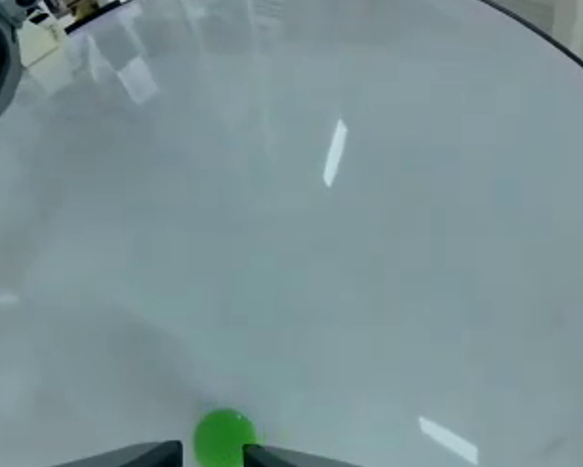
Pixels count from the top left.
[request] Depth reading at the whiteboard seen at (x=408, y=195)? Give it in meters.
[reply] 0.208 metres
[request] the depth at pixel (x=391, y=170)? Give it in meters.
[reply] 0.219 metres
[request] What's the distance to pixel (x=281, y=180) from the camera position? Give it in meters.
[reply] 0.216 metres
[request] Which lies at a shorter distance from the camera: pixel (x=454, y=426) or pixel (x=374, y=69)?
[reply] Pixel (x=454, y=426)
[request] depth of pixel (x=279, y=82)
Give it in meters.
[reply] 0.281 metres
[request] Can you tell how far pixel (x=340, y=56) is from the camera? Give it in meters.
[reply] 0.305 metres
